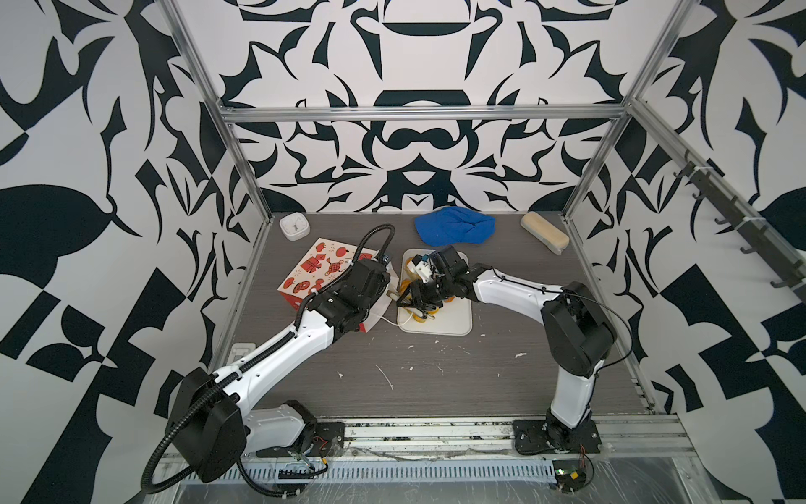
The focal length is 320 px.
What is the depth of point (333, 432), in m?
0.755
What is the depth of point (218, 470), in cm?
43.0
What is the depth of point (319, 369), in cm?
85.5
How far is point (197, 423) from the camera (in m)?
0.429
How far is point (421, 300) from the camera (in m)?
0.782
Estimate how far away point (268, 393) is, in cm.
47.1
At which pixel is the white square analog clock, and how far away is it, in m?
(295, 226), 1.149 m
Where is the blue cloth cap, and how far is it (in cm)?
(451, 225), 113.9 cm
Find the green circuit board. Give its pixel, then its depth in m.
(568, 472), 0.718 m
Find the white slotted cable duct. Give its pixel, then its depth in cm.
(490, 471), 71.4 cm
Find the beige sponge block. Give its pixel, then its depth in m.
(554, 238), 1.117 m
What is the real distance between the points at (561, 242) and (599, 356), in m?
0.673
